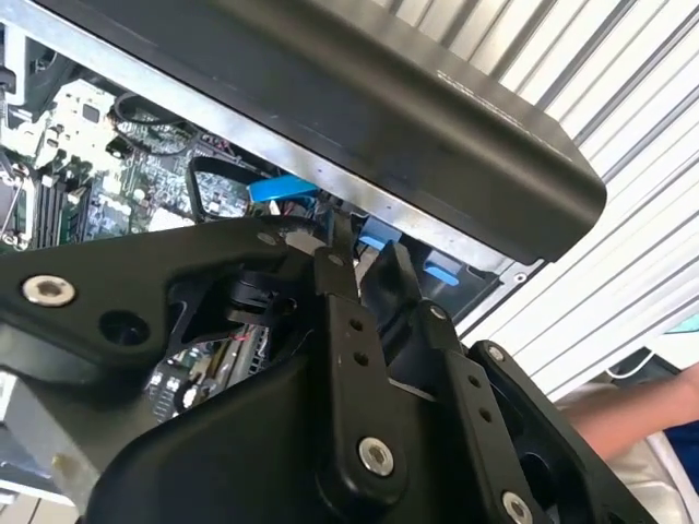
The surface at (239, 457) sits 2.5 inches from the camera.
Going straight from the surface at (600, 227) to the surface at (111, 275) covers 14.2 inches.
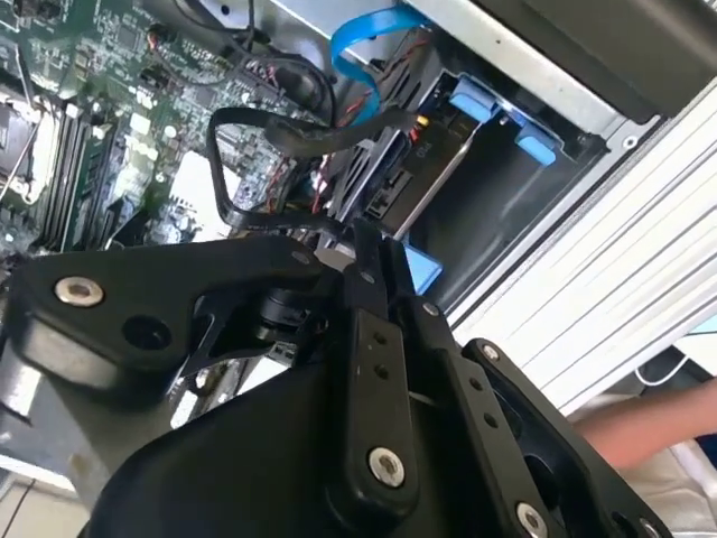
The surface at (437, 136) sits 7.2 inches from the camera.
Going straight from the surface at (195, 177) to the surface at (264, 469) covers 12.4 inches.
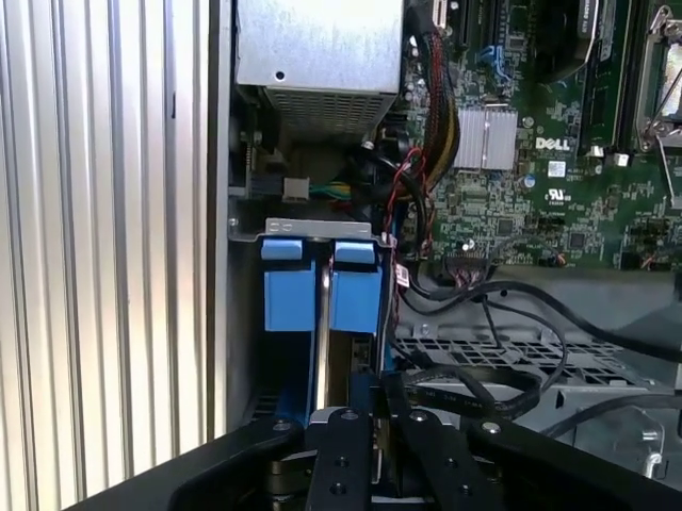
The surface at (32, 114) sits 12.1 inches from the camera.
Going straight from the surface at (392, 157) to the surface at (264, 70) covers 5.4 inches.
